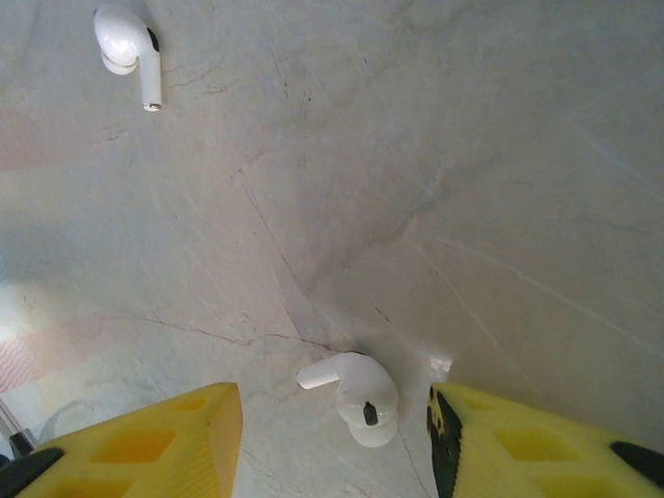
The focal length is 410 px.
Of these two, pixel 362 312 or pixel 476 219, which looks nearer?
pixel 476 219

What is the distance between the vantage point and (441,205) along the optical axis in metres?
0.085

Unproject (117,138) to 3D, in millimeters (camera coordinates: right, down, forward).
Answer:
(-86, -46, 165)

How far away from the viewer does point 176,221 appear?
0.152 metres

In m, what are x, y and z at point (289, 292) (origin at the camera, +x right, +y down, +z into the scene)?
(-0.011, 0.012, 0.121)

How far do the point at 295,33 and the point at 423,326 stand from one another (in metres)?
0.077

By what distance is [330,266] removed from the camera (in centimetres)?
10.9

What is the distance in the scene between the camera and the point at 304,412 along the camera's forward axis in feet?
0.427

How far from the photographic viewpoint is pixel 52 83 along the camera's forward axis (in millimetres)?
193

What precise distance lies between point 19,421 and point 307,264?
527mm

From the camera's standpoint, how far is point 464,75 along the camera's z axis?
7.6 cm

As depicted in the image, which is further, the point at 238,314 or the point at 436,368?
the point at 238,314

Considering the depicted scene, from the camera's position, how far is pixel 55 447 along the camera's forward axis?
0.211 ft

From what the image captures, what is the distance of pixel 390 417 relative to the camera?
0.338 feet

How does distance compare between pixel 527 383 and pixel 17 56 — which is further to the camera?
pixel 17 56

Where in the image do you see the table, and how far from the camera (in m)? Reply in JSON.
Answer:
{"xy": [436, 167], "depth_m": 0.084}

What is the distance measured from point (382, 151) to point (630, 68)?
0.149ft

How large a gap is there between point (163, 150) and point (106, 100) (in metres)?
0.043
